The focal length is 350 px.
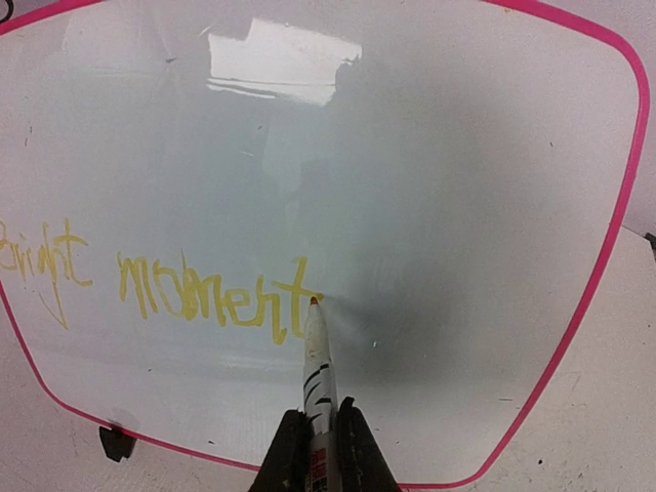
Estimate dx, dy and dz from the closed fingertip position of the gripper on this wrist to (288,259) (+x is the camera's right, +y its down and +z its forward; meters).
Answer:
(-0.016, -0.046, 0.056)

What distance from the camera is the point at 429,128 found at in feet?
0.40

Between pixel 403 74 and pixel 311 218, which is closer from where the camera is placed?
pixel 403 74

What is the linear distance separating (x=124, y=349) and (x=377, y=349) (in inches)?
5.74

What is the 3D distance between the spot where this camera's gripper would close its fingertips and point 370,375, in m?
0.08

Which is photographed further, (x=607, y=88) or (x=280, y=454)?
(x=607, y=88)

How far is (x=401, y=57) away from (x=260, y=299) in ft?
0.39

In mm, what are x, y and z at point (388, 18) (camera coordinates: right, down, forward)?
(24, -82, 106)

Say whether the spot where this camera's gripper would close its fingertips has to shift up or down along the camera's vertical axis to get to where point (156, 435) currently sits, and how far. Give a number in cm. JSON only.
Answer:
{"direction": "down", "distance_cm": 8.7}

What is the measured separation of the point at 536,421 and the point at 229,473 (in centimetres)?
26.8

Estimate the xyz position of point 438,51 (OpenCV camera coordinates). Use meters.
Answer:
(0.043, -0.071, 0.110)

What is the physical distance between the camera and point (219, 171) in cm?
13.6

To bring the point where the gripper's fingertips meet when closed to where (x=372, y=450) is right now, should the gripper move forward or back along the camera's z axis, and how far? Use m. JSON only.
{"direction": "back", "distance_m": 0.025}

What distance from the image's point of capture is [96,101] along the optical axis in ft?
0.41

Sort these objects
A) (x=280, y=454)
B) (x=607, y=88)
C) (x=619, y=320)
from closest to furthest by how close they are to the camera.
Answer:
1. (x=280, y=454)
2. (x=607, y=88)
3. (x=619, y=320)

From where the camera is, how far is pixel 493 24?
0.335ft

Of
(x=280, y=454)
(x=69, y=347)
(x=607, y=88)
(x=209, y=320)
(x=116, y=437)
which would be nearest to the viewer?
(x=280, y=454)

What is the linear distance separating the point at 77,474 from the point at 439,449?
0.951 ft

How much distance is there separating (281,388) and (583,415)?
0.985 ft

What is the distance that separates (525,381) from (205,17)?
0.24 m

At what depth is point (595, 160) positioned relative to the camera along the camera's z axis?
11.8 centimetres

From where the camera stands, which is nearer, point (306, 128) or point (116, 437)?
point (306, 128)

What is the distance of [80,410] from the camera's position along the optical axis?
22.1cm

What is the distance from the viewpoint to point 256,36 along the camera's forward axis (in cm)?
11.3

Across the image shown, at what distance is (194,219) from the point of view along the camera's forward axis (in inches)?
5.73

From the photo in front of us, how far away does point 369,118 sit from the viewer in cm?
12.3

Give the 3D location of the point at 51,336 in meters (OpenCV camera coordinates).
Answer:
(-0.184, 0.061, 0.189)
